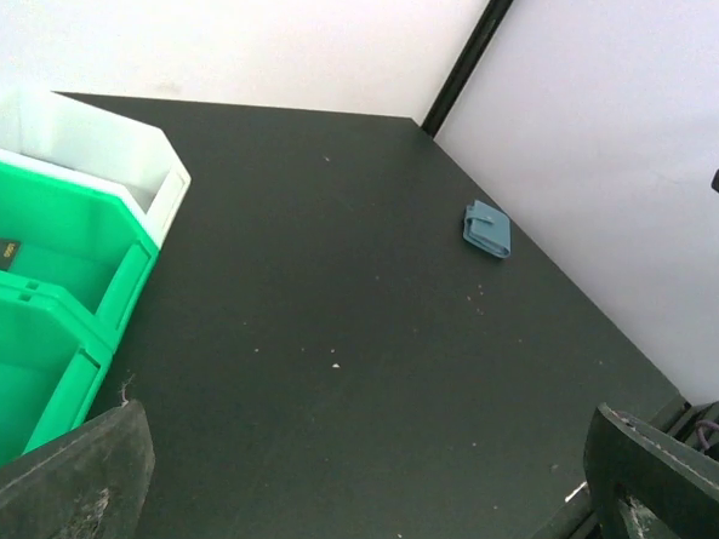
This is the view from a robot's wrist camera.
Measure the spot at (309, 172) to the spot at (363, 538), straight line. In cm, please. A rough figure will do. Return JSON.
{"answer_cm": 49}
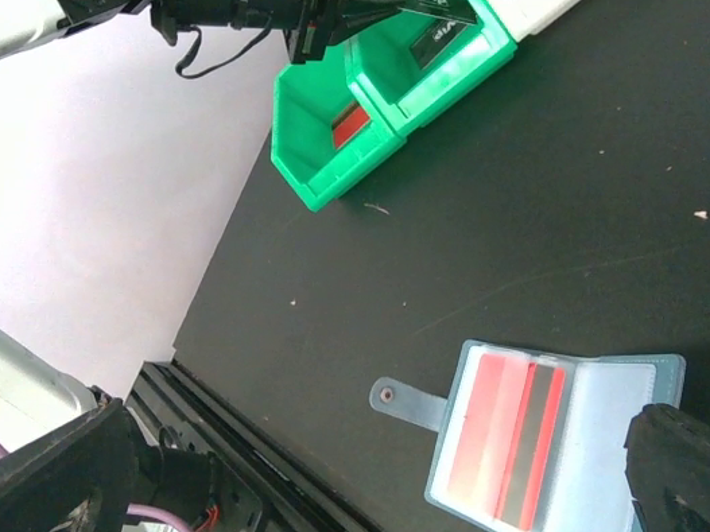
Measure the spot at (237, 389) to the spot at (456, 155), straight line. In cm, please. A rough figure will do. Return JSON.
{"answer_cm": 32}
